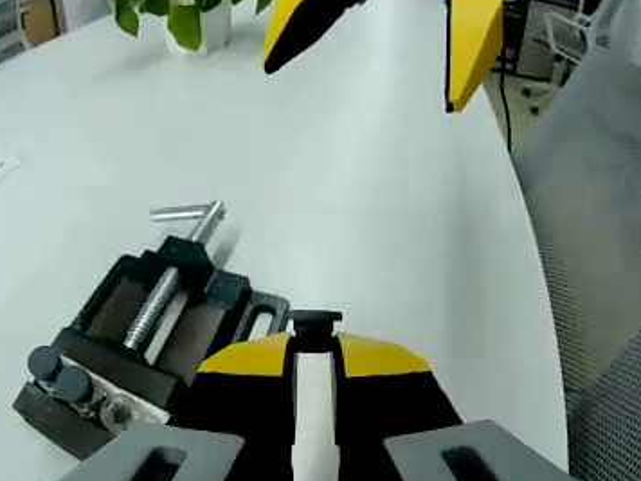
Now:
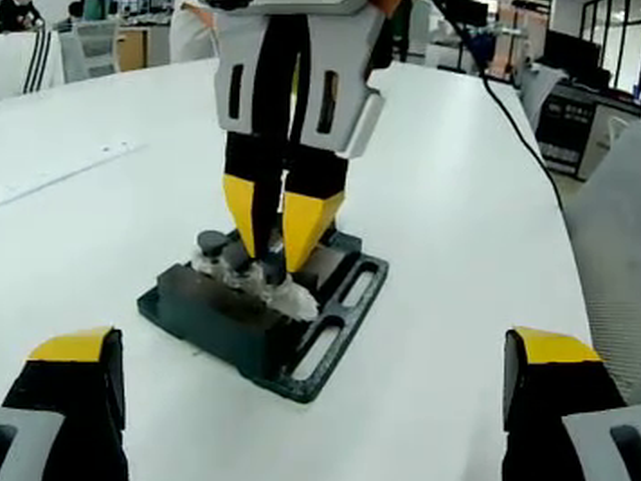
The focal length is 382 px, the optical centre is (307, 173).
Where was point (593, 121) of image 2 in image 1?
[527, 17]
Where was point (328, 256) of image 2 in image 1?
[203, 317]
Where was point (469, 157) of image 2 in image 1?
[392, 94]
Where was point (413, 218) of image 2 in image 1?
[322, 207]
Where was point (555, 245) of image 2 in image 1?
[507, 214]
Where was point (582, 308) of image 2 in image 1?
[546, 311]
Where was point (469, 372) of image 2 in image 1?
hidden
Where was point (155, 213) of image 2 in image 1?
[27, 264]
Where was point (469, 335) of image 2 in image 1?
hidden
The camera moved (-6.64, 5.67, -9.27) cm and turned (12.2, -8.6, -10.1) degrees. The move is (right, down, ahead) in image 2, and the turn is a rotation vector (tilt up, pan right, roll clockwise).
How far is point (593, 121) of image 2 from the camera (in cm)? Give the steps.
Match in image 1: (527, 17)
Lens distortion: too large to triangulate
Depth by eye ≈ 227.0 cm
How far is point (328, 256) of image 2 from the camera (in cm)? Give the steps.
Match in image 1: (203, 317)
Lens distortion: too large to triangulate
Depth by eye ≈ 28.9 cm
